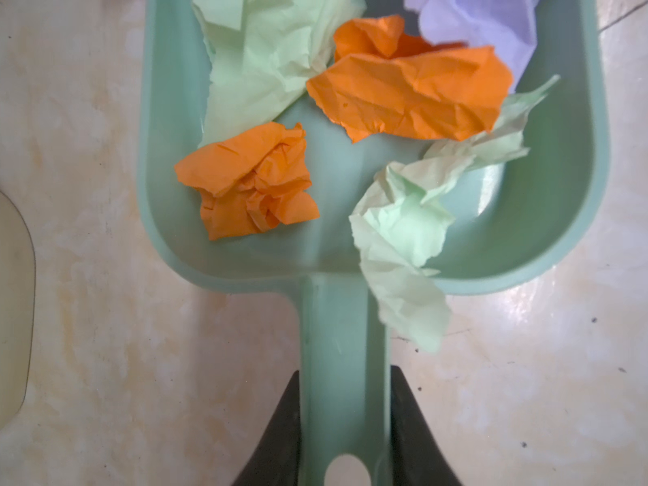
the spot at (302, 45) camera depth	103 mm
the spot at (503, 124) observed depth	88 mm
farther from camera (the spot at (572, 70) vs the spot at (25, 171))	the spot at (25, 171)
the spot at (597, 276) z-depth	97 mm
